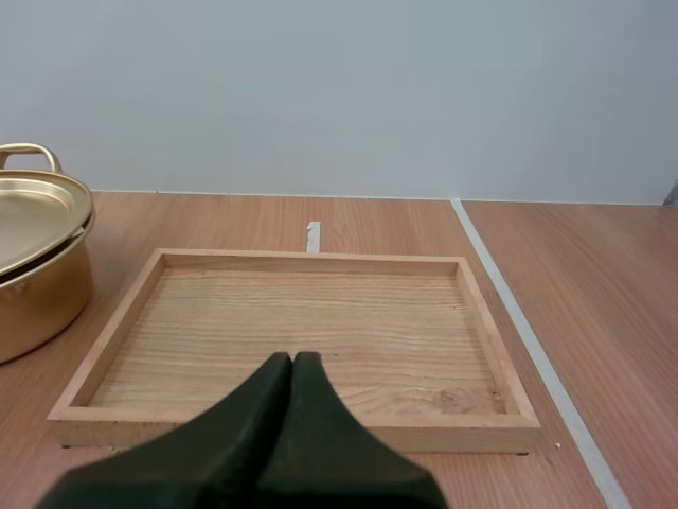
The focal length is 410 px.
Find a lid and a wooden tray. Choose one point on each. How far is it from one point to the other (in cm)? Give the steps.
Lid: at (46, 206), depth: about 30.1 cm
Wooden tray: at (400, 328), depth: about 29.9 cm
Difference across the image: about 27.7 cm
Depth difference = 30.1 - 29.9 = 0.2 cm
Straight-line distance = sqrt(difference across the image^2 + depth difference^2) = sqrt(27.7^2 + 0.2^2) = 27.7 cm
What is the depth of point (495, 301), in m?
0.34
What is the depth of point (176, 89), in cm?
40.6
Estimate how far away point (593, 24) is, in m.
0.38
